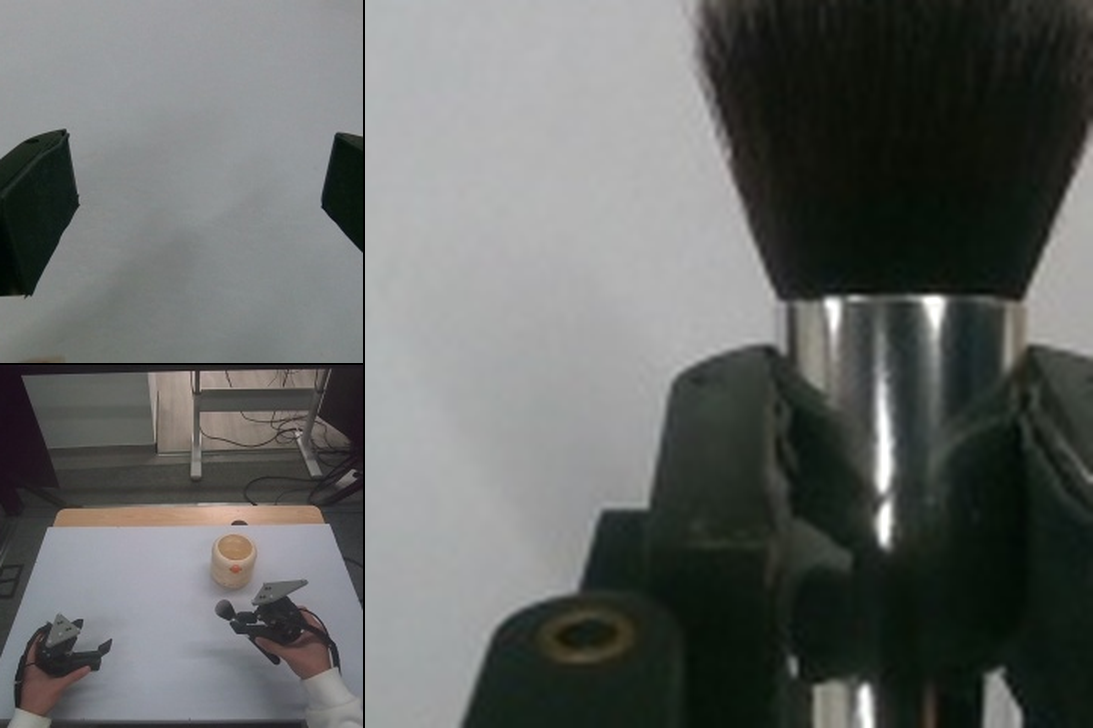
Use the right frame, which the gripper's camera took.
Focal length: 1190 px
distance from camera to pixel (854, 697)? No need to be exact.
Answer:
About 4 inches from the camera.
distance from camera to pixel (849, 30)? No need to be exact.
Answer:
About 3 inches from the camera.
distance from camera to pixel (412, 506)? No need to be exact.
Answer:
About 8 inches from the camera.
